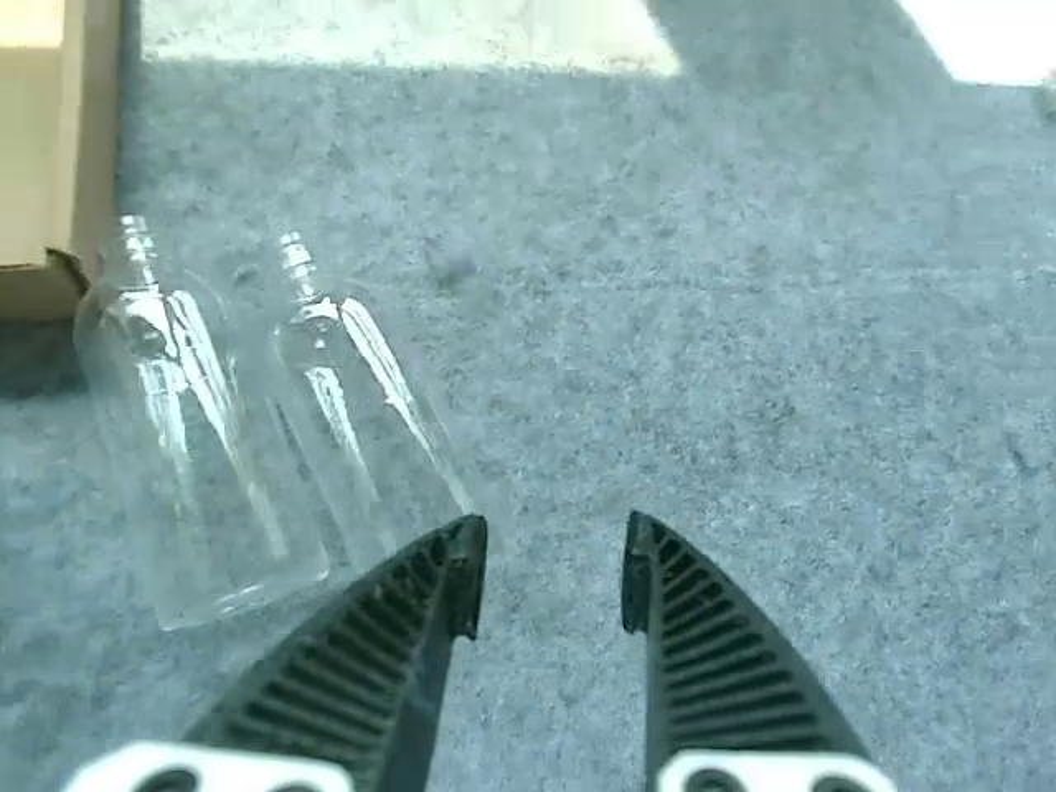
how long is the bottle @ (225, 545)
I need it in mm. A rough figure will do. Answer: 113 millimeters
